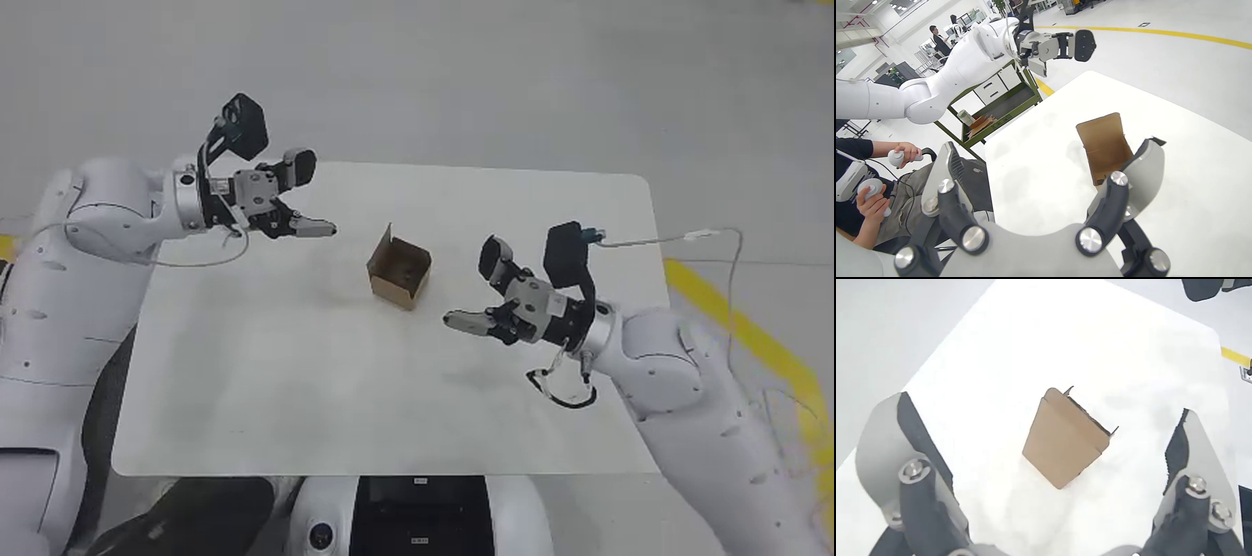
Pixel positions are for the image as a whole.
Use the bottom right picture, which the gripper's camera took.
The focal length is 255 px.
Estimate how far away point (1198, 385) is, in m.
0.563
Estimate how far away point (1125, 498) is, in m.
0.384
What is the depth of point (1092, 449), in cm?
24.1
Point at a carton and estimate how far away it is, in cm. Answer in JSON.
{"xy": [1062, 444], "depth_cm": 27.5}
